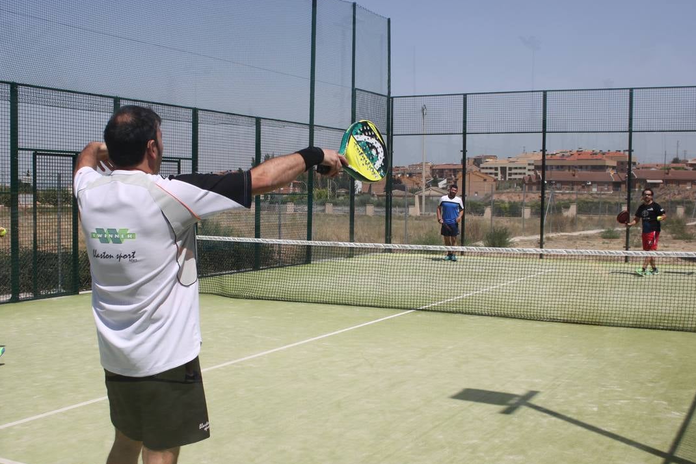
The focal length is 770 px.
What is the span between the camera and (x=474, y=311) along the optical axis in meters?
10.3

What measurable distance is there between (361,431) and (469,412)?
0.90m

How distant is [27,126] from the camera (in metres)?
10.9

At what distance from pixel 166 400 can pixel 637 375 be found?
504 centimetres

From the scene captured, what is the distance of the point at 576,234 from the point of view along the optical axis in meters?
28.5

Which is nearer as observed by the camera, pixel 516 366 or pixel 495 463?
pixel 495 463

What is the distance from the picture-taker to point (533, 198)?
4418 centimetres

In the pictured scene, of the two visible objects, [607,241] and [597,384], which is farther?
[607,241]

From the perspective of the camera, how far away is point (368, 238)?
21.1 metres

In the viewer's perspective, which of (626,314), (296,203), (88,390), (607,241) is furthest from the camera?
(607,241)

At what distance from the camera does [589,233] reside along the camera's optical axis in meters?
28.7

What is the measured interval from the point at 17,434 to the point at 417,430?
103 inches

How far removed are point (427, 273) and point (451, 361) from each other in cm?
774

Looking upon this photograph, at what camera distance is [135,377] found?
112 inches

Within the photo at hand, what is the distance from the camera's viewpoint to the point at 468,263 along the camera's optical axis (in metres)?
16.9

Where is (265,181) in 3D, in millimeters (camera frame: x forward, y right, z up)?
(2776, -296, 182)

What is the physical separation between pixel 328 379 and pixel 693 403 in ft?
9.32

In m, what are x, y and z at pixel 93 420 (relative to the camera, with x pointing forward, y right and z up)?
(5.32, -1.77, -1.31)

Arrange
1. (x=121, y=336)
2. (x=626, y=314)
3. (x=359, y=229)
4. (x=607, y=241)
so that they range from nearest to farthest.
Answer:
(x=121, y=336)
(x=626, y=314)
(x=359, y=229)
(x=607, y=241)

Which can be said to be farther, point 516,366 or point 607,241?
point 607,241

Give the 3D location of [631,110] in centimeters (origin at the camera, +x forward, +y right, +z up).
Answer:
(1692, 616, 264)

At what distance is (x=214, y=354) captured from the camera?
7441 millimetres

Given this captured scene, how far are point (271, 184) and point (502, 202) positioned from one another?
32.9 metres
